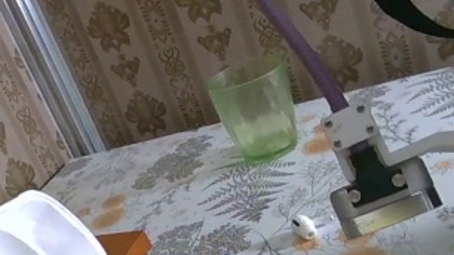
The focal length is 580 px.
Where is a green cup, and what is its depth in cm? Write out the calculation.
Pixel: (251, 97)
Edges: (223, 123), (291, 99)
Size in pixels = √((291 - 223)² + (123 - 99)²) = 72 px
Actual size ≈ 7.2 cm
Distance from the camera = focal length × actual size / size in pixels = 580 × 7.2 / 72 = 58.0 cm
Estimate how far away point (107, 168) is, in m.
0.783
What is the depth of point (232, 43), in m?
0.761
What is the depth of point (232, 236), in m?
0.499
